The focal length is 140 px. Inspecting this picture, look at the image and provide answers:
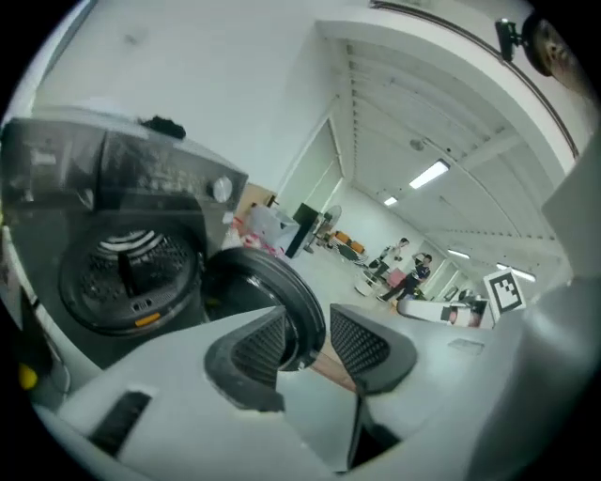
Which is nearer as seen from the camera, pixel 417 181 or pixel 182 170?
pixel 182 170

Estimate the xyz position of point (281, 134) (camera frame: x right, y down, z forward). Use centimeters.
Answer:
(-24.8, -113.0, 133.5)

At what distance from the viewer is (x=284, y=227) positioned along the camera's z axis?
1.545 m

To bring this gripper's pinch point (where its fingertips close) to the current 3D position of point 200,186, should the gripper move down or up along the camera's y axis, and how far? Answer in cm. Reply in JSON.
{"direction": "up", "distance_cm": 18.1}

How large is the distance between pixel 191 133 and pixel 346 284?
11.648ft

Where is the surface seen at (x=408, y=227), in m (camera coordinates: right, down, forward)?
(4.262, -0.424, 4.987)

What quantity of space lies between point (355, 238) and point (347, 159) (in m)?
3.159

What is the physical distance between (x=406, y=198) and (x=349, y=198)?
2269 mm

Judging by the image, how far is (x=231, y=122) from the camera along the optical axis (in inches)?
32.96

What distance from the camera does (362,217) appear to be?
18.146 feet

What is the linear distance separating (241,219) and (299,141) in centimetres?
124.3

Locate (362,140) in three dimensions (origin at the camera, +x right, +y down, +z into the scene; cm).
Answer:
(128.2, -216.8, 264.3)

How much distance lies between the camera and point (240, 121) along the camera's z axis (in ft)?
2.924

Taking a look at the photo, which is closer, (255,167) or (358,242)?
(255,167)

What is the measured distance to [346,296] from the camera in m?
2.638

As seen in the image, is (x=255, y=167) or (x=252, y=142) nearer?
(x=252, y=142)

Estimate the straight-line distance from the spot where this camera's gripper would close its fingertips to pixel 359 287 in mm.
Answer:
3522

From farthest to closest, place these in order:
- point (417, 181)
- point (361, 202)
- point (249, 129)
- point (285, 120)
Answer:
point (361, 202)
point (417, 181)
point (285, 120)
point (249, 129)

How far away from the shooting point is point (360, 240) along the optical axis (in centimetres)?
563.6

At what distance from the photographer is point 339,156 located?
10.956 feet

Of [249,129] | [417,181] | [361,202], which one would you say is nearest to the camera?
[249,129]

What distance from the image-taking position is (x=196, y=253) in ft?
1.180

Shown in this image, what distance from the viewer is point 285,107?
1.101 metres

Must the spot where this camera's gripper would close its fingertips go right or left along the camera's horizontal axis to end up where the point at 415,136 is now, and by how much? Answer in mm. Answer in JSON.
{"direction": "right", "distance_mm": 1684}

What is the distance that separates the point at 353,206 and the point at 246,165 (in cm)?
508.4

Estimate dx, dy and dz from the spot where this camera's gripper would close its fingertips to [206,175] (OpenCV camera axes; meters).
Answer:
(-0.245, -0.207, 0.177)

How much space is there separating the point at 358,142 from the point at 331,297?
3.380 m
